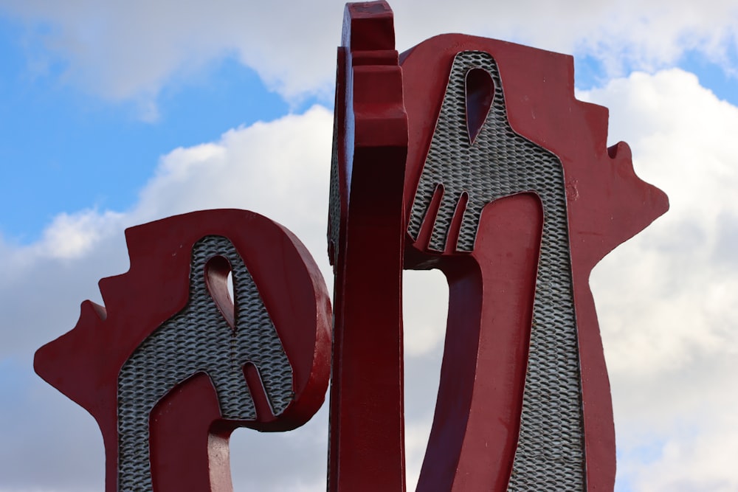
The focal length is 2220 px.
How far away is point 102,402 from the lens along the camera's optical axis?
12937 mm

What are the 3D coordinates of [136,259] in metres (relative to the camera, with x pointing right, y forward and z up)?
(-1.38, 13.12, -0.08)

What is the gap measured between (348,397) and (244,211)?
114 inches

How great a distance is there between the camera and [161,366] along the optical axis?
12758 millimetres

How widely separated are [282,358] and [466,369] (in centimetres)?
109

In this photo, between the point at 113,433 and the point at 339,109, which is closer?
the point at 339,109

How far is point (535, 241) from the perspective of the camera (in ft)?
39.8

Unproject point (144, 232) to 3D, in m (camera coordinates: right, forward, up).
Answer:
(-1.33, 13.10, 0.08)

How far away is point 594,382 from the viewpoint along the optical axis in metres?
12.0

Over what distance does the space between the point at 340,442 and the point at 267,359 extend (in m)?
2.25

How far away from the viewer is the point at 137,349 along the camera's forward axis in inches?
506

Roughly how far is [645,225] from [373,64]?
418cm

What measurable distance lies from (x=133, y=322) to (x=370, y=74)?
4.57 metres

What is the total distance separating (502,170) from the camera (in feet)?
40.0

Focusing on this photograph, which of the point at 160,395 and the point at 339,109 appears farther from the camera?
the point at 160,395

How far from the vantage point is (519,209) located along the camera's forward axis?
479 inches

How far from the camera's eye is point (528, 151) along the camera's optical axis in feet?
40.4

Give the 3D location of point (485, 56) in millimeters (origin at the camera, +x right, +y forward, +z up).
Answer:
(659, 12484, 1068)

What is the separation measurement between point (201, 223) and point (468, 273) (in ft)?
5.76

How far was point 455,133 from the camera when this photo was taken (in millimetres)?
12086
